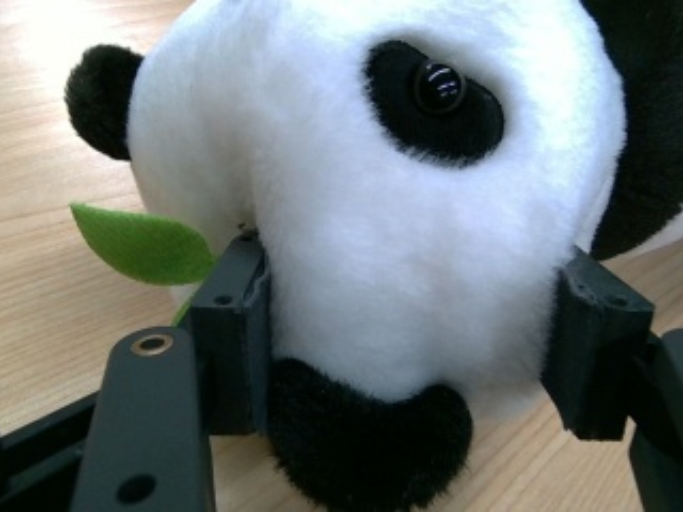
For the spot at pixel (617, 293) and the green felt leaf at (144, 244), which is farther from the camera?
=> green felt leaf at (144, 244)
